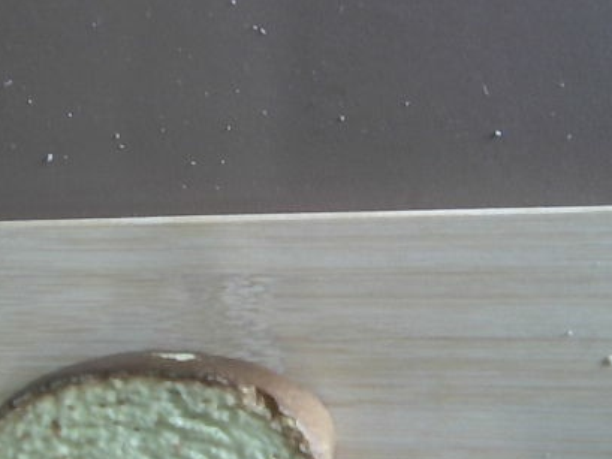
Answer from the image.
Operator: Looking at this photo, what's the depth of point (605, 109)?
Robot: Roughly 204 mm
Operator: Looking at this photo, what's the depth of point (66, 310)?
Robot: Roughly 211 mm
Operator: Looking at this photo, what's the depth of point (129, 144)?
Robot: Roughly 225 mm
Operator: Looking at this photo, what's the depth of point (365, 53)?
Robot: Roughly 213 mm
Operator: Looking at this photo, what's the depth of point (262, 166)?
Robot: Roughly 219 mm
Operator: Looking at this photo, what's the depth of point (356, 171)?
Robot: Roughly 215 mm
